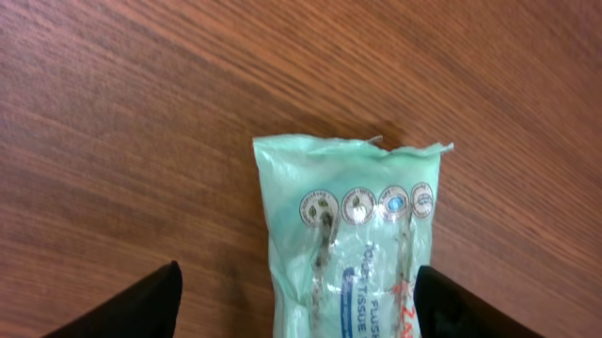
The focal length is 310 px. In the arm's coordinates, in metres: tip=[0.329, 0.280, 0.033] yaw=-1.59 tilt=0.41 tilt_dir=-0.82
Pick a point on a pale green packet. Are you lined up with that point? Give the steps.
Pale green packet: at (350, 192)
Going straight down, the gripper lands at: (289, 265)
Error right in the picture ≈ 0.021 m
Error up in the picture ≈ 0.025 m
Picture right, in the arm's axes = (cos(yaw), sin(yaw)) = (cos(-1.59), sin(-1.59)) = (-0.019, -1.000)
Picture up, in the arm's axes = (-sin(yaw), cos(yaw)) = (1.000, -0.019)
Move = error right · picture right + error up · picture up = 0.021 · (-0.019, -1.000) + 0.025 · (1.000, -0.019) = (0.025, -0.021) m
New position = tip + move = (0.329, 0.280) + (0.025, -0.021) = (0.354, 0.259) m
Distance to move = √(0.025² + (-0.021)²) = 0.033 m
Lined up (within 0.02 m)? 0.033 ≥ 0.02, so no
